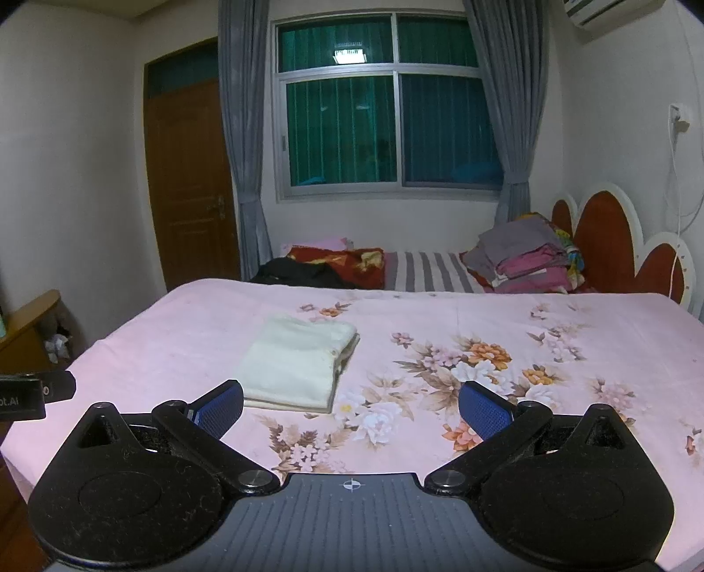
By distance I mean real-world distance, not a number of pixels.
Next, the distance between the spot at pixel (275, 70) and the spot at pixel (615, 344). About 2492 millimetres.
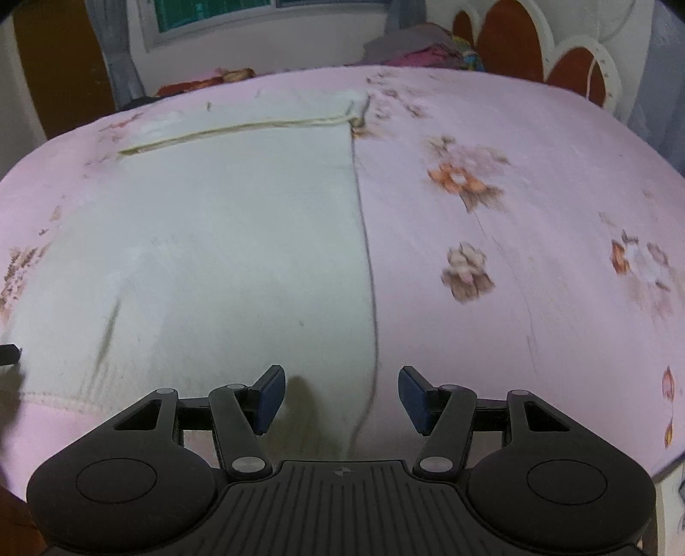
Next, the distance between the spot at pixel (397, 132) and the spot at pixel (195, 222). About 280 millimetres.
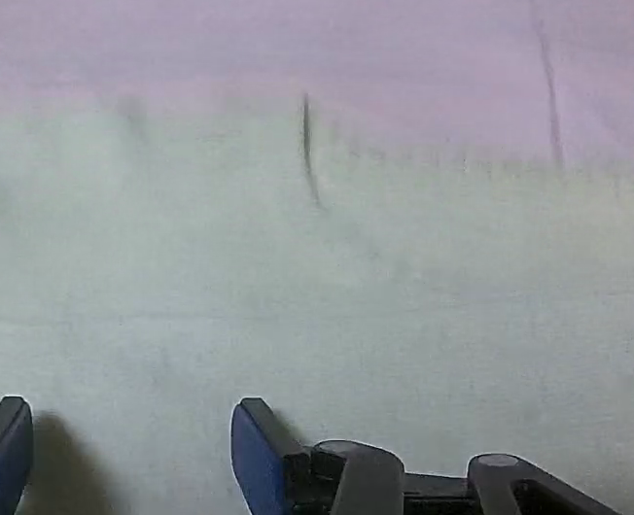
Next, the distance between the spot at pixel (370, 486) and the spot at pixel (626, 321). About 126 millimetres.
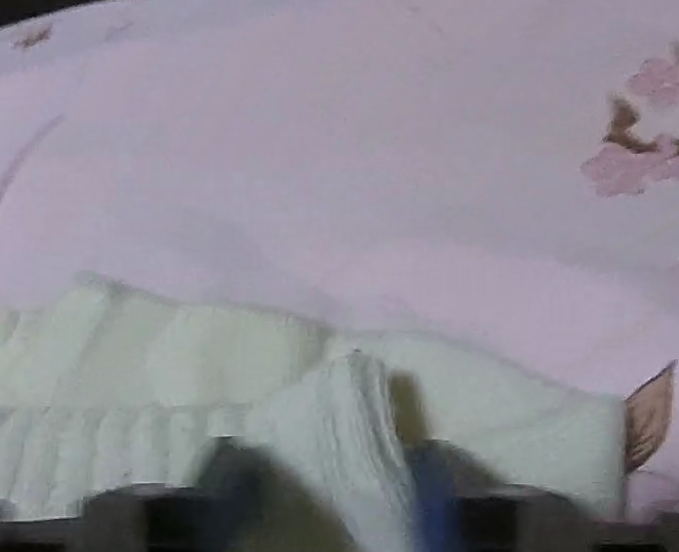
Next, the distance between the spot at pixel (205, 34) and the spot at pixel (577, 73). About 157 millimetres.
